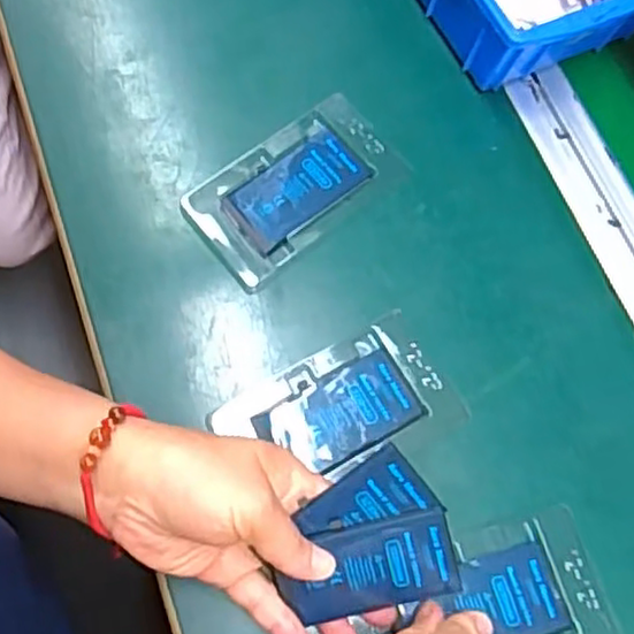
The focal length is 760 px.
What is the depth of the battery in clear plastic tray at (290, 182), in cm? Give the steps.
Endpoints: (209, 250), (365, 121)
Real size ≈ 12.5 cm
Size in pixels = √((365 − 209)² + (250 − 121)²) = 202 px
Distance = focal length × real size ÷ size in pixels = 760 × 12.5 ÷ 202 = 47.0 cm
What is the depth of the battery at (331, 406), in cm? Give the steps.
Endpoints: (260, 439), (393, 359)
Real size ≈ 8.5 cm
Size in pixels = √((393 − 260)² + (439 − 359)²) = 155 px
Distance = focal length × real size ÷ size in pixels = 760 × 8.5 ÷ 155 = 41.7 cm
